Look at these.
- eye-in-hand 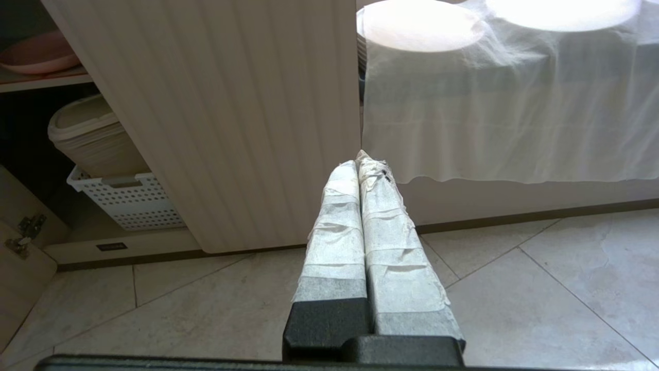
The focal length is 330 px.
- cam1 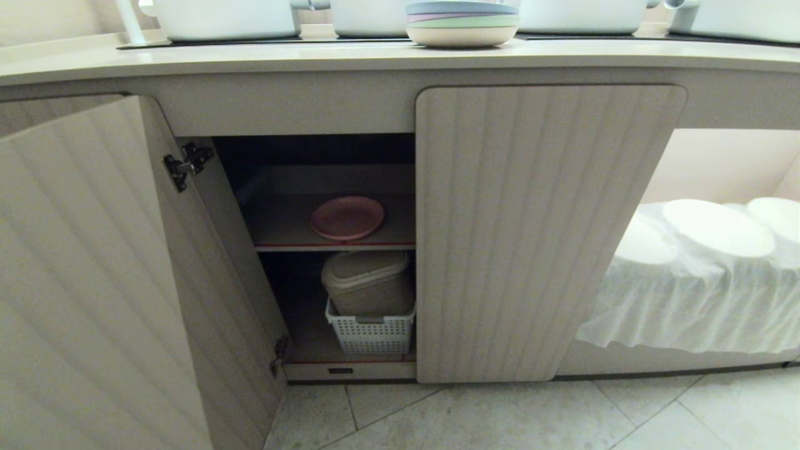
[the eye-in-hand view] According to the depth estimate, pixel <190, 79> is 51 centimeters from the camera.
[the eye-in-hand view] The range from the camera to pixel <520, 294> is 73 centimeters.
